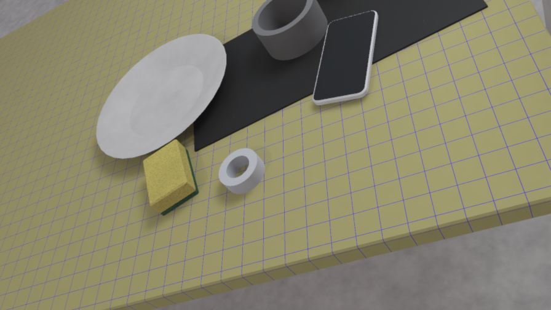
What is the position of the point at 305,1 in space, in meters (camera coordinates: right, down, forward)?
(0.042, -0.217, 0.722)

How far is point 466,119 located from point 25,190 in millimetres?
713

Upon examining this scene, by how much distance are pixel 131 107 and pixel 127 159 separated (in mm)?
109

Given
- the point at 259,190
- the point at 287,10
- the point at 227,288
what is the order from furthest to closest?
the point at 287,10 > the point at 259,190 > the point at 227,288

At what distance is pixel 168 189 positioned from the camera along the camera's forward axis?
2.087ft

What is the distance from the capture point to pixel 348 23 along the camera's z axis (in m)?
0.682

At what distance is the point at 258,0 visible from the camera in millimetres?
852

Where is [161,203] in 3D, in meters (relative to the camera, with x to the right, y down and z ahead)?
(-0.143, 0.060, 0.639)

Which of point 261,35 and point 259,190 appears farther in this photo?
point 261,35

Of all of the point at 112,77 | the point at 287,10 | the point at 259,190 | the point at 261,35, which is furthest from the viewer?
the point at 112,77

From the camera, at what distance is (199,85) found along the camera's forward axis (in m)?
0.778

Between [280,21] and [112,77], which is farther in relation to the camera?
[112,77]

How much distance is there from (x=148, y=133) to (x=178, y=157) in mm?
130

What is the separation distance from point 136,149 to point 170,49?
0.210 m

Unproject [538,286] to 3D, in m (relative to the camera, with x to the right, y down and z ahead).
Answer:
(0.553, 0.278, 1.075)

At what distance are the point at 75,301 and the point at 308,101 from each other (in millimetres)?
387

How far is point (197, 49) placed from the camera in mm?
824

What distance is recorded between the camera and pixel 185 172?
0.645m

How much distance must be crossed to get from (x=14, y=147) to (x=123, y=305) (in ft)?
1.740

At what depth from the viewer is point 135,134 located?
78.4 cm

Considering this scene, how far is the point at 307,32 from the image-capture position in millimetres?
685

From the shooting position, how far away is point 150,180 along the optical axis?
0.664 metres

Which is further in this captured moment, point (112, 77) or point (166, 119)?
point (112, 77)
